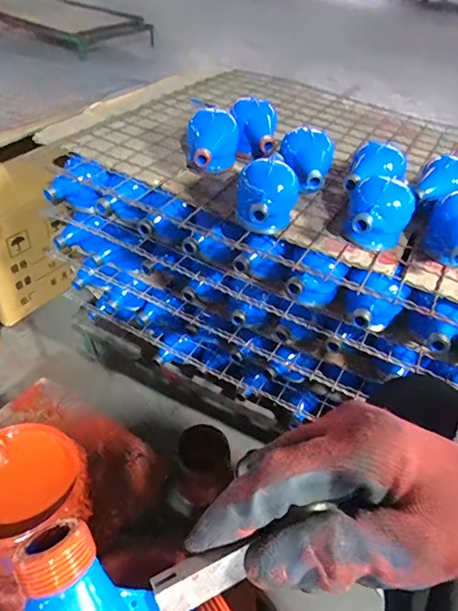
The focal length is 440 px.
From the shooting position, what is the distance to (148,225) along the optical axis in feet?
2.178

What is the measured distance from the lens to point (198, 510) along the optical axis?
778mm

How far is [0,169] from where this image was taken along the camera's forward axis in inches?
36.28

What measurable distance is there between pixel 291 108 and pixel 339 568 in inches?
39.32

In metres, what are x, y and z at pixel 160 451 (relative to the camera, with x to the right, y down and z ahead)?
(-0.147, 0.313, 0.945)

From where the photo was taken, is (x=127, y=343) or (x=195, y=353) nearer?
(x=195, y=353)

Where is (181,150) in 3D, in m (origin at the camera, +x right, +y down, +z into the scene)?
(-0.083, -0.273, 0.776)

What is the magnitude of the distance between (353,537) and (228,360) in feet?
2.209

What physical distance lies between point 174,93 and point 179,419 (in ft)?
2.370

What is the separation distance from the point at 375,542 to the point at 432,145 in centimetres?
95.1

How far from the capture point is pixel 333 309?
0.654 metres

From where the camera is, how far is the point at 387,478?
6.67 inches

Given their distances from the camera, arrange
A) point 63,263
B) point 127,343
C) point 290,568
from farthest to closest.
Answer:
point 63,263
point 127,343
point 290,568

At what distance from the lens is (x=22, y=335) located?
1.062 metres

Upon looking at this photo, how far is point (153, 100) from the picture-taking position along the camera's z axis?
930mm

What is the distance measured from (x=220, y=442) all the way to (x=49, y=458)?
310mm

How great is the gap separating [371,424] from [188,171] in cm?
62.4

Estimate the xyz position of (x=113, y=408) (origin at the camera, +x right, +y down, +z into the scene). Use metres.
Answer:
(-0.251, 0.223, 0.952)

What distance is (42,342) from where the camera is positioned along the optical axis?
1073 millimetres

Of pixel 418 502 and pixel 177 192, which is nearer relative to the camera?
pixel 418 502

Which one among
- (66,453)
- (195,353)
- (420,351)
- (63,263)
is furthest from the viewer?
(63,263)

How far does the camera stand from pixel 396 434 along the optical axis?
0.176 metres
